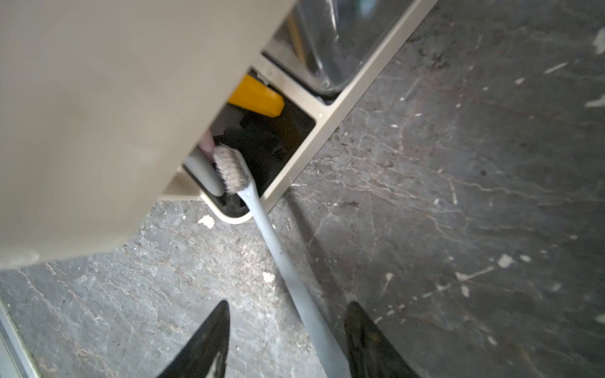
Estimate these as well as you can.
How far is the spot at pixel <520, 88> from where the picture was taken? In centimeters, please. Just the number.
9.6
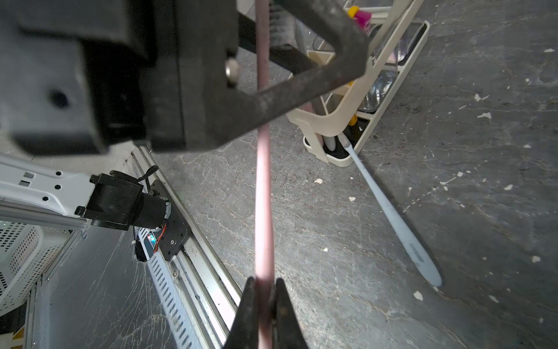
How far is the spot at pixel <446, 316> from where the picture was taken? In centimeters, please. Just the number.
18.3
